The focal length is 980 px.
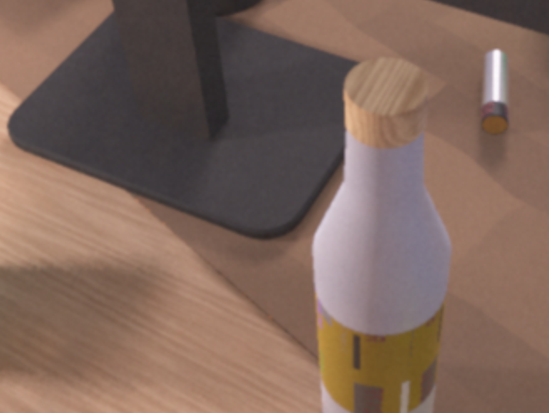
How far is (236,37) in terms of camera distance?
28.33 inches

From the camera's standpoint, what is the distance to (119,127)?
0.666 meters

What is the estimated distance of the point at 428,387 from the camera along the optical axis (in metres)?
0.472

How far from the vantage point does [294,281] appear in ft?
1.916

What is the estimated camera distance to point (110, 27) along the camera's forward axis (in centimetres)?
73.5

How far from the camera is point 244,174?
63.0 centimetres

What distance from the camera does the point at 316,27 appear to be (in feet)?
2.419
